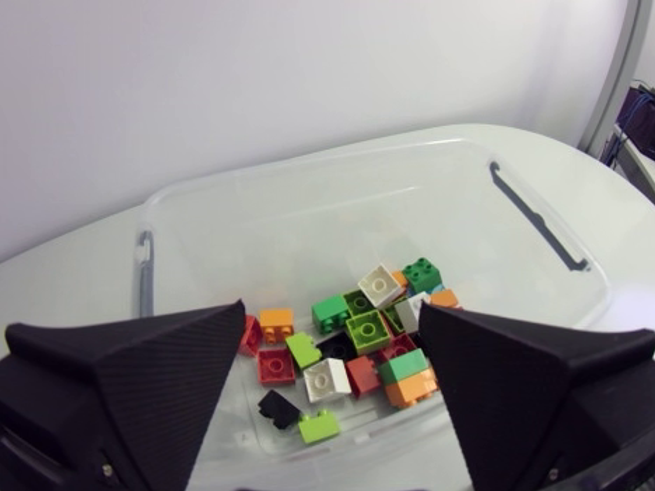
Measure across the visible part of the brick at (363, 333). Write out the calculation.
Actual size ≈ 3.5 cm
Edges: (351, 340), (385, 323)
Apparent size = √((385 − 351)² + (340 − 323)²) = 38 px
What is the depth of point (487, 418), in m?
0.060
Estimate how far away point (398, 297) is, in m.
0.309
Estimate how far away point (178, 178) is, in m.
0.464
